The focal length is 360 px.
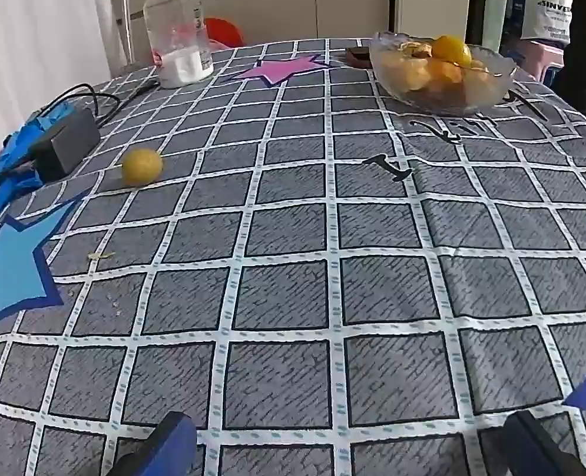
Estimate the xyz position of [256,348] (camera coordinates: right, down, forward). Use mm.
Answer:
(-15, 42, 134)

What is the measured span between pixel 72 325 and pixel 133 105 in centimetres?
33.8

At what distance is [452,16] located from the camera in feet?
3.80

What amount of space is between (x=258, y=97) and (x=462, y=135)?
0.19m

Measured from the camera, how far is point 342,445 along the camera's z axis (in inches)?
3.97

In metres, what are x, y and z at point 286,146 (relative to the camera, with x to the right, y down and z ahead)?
(-0.006, -0.063, 0.242)

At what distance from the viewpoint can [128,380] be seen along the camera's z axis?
0.13 metres

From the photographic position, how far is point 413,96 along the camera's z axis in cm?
26.9

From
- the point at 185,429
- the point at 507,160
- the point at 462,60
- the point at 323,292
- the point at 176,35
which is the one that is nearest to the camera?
the point at 185,429

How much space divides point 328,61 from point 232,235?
11.70 inches

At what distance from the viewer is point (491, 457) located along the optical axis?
87mm

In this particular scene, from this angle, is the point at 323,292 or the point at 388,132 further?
the point at 388,132

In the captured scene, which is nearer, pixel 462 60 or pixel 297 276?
pixel 297 276

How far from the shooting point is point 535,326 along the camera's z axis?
0.391 feet

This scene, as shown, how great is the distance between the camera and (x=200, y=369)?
0.13 meters

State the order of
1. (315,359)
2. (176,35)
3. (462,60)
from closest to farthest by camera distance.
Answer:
(315,359), (462,60), (176,35)

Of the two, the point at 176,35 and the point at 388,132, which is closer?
the point at 388,132

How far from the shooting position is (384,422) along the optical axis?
0.10 metres

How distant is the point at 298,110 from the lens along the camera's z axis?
28.6 centimetres

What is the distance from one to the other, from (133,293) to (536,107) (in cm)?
34.2

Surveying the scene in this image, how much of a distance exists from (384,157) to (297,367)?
14.4 cm

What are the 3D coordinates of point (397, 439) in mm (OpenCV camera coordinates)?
(33, 65, 99)

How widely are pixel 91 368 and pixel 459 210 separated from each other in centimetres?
19.6
